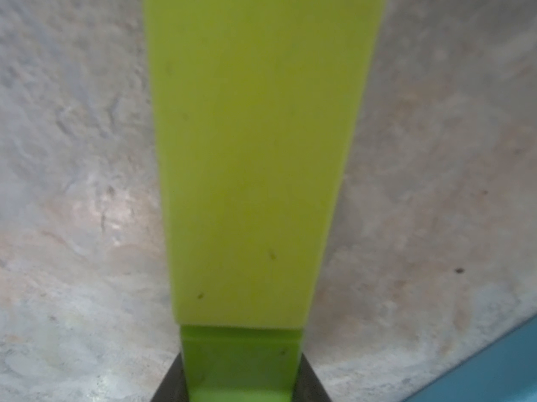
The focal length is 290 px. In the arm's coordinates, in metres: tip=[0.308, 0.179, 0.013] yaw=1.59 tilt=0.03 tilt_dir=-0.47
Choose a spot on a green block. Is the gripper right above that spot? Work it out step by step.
Green block: pixel (241, 385)
Going straight down, the gripper lands at: (240, 363)
Offset right in the picture ≈ 0.001 m
Offset up in the picture ≈ 0.014 m (as if seen from straight overhead; perspective puts the point's pixel below the landing spot)
Picture right, in the arm's axes = (cos(yaw), sin(yaw)) = (cos(1.59), sin(1.59)) = (-0.019, 1.000)
Picture up, in the arm's axes = (-sin(yaw), cos(yaw)) = (-1.000, -0.019)
Move = offset right × picture right + offset up × picture up = 0.001 × (-0.019, 1.000) + 0.014 × (-1.000, -0.019) = (-0.014, 0.001) m
Goal = tip + move = (0.308, 0.179) + (-0.014, 0.001) = (0.294, 0.180) m
Length of the move = √((-0.014)² + 0.001²) = 0.014 m
Lined up (within 0.02 m)? 0.014 < 0.02, so yes
